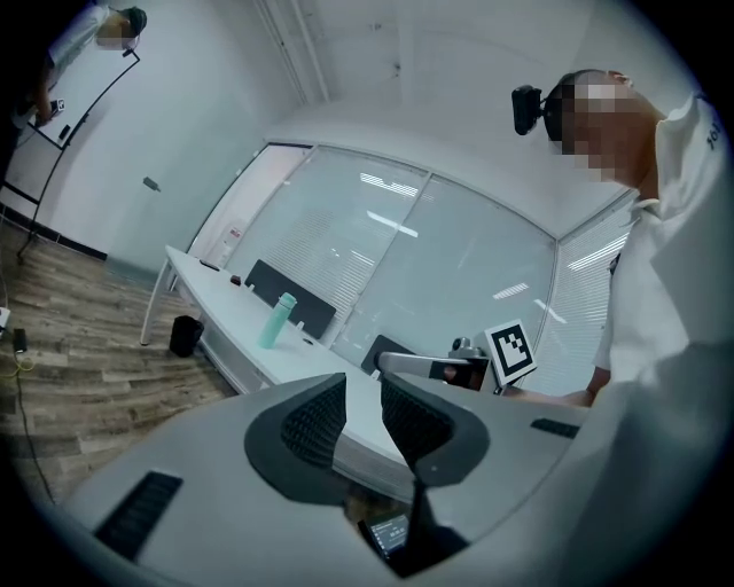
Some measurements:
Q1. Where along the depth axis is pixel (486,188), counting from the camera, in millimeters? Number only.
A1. 1224

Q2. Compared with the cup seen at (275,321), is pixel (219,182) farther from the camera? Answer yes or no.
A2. Yes.

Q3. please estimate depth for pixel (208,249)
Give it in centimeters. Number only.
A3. 206.3

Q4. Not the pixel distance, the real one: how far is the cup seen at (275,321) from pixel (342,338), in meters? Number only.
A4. 0.563

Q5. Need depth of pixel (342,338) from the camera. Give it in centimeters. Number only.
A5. 111.1

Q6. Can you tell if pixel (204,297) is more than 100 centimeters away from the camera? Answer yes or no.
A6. No.

